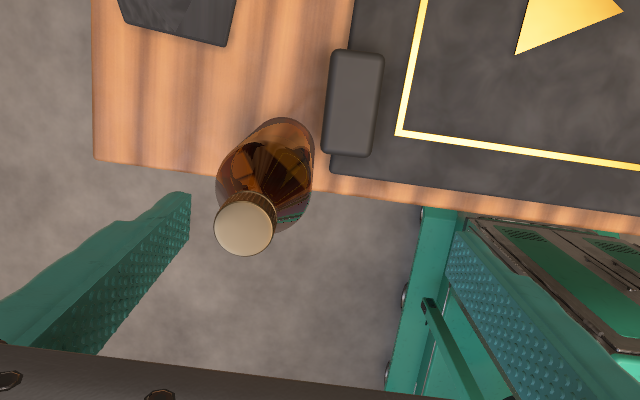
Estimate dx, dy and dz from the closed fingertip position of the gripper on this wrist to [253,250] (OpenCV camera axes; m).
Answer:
(-0.036, 0.010, 0.015)

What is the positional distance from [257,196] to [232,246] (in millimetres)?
30

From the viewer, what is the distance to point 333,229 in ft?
4.19

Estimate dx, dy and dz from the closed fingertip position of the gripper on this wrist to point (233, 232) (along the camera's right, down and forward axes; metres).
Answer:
(-0.046, 0.000, 0.012)

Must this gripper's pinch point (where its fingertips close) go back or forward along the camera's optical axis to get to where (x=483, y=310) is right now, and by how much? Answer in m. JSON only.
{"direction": "back", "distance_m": 0.043}

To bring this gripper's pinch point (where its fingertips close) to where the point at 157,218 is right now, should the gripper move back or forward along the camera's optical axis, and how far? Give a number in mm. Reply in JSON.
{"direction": "back", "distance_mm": 42}

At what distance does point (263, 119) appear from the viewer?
1.444 ft

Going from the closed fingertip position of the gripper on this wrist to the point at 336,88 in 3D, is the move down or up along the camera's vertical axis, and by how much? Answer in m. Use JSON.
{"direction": "up", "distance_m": 0.121}

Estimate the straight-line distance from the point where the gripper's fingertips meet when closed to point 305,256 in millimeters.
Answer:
1108

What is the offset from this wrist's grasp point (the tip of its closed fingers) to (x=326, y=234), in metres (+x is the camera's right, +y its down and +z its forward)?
(0.019, 0.088, 1.075)

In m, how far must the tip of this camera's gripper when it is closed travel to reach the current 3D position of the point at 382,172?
0.25

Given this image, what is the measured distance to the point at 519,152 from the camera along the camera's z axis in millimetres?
433

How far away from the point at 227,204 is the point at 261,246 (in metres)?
0.03

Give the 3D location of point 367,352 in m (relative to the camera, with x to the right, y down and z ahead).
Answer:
(0.159, 0.510, 1.406)

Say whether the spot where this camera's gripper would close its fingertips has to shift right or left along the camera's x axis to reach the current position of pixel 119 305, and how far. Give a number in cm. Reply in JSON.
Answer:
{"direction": "left", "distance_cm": 6.4}

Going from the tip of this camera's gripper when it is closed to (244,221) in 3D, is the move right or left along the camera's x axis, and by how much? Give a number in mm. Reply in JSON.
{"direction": "left", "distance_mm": 40}

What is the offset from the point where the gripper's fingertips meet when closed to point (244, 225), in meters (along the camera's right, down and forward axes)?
(-0.040, -0.004, 0.011)

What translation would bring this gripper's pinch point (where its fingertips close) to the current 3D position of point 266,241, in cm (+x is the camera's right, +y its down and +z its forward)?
(-2.9, 0.5, 1.4)

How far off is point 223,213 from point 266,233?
2.4 cm

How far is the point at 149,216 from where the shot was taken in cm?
16.5
